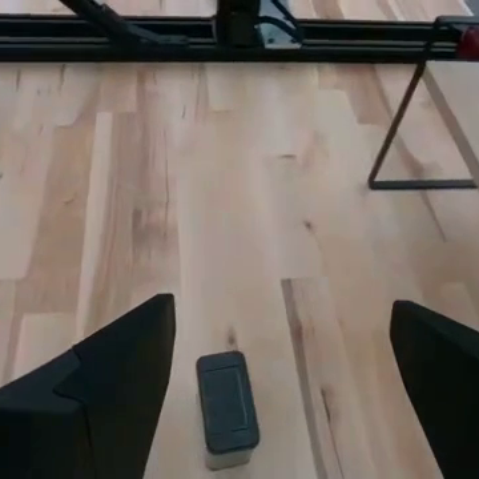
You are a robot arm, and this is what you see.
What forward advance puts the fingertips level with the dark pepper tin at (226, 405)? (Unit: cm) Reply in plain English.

Roughly 10.9 centimetres.

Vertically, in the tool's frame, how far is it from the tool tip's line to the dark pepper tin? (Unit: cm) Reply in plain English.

Estimate: 12.4 centimetres down.

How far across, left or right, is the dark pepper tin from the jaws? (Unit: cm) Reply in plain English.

Close to 2.1 centimetres to the left.

